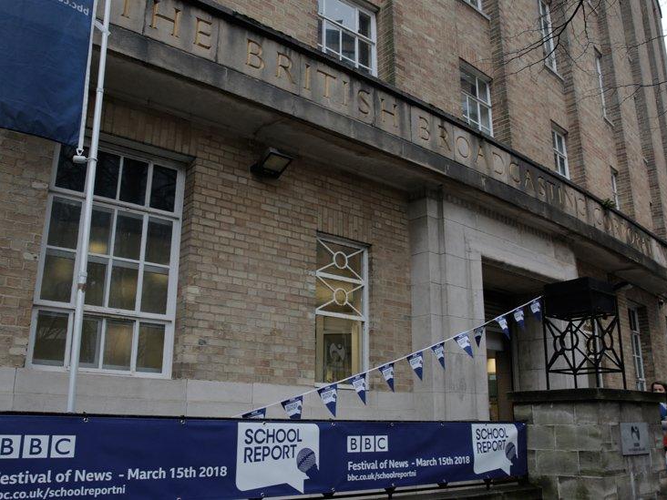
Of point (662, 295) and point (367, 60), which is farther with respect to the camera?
point (662, 295)

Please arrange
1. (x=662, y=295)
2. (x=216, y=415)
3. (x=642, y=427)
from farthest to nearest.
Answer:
(x=662, y=295) > (x=642, y=427) > (x=216, y=415)

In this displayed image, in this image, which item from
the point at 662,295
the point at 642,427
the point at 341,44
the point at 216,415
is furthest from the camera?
the point at 662,295

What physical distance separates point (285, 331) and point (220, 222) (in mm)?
1644

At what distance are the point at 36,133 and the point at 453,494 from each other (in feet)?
18.4

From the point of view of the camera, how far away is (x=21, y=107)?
5628 millimetres

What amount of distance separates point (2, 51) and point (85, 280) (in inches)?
88.5

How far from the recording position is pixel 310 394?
810 cm

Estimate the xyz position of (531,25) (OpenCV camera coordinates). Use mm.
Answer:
(4798, -5434, 15203)

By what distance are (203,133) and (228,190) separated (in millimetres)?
793

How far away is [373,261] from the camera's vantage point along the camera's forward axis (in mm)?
9526

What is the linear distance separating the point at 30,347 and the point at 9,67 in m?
2.74

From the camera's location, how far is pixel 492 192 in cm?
1061

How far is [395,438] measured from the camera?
633 cm

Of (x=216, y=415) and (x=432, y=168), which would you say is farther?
(x=432, y=168)

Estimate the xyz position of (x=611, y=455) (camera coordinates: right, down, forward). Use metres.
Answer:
(3.43, 2.54, 7.77)

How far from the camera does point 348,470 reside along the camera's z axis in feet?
19.3

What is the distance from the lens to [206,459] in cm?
486

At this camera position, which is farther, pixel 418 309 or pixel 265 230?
pixel 418 309

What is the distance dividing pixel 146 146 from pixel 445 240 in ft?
16.4

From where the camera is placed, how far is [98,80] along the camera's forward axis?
5.95 m

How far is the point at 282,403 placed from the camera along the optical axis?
24.9ft

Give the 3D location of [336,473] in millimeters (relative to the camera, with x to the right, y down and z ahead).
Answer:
(28, 2080, 5782)
